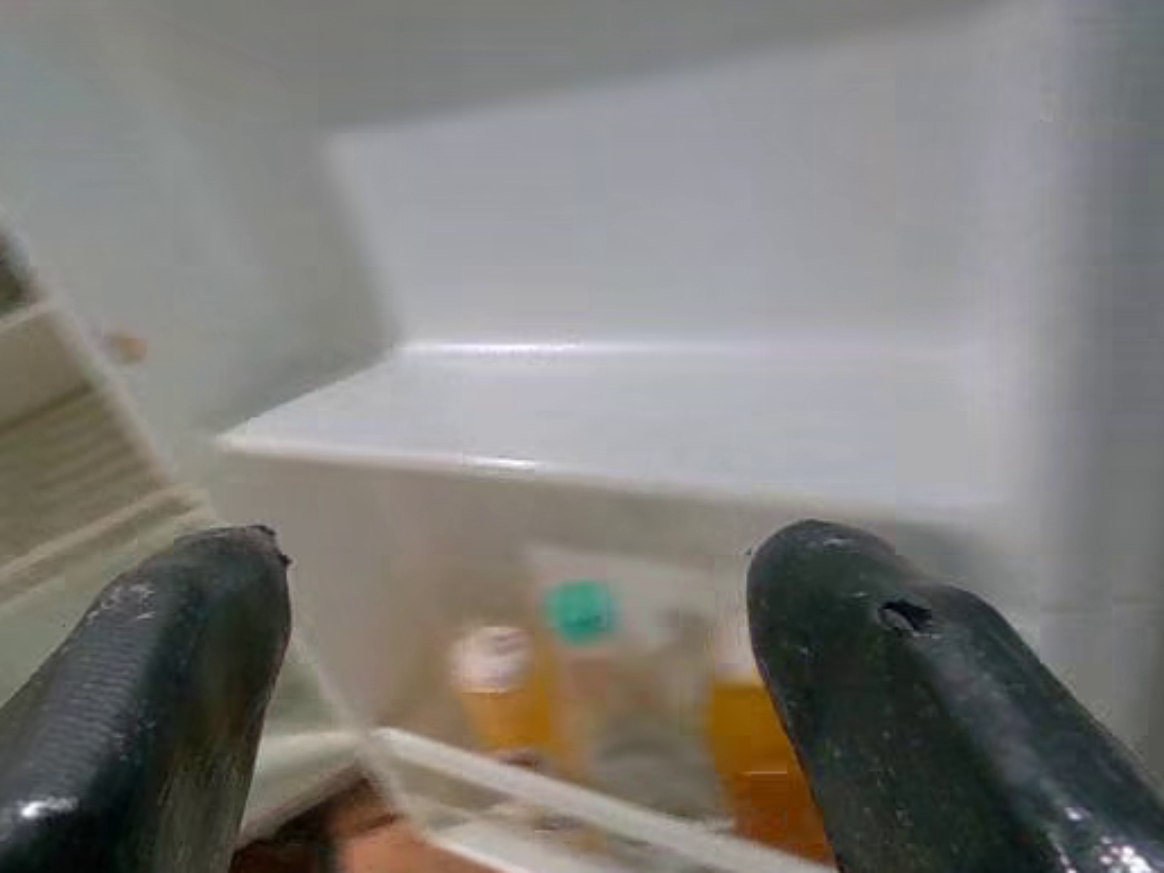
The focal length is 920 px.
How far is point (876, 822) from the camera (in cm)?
7.6
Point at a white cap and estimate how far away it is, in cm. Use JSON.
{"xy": [490, 655], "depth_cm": 48.8}
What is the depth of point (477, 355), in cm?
38.4
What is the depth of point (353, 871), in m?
0.749
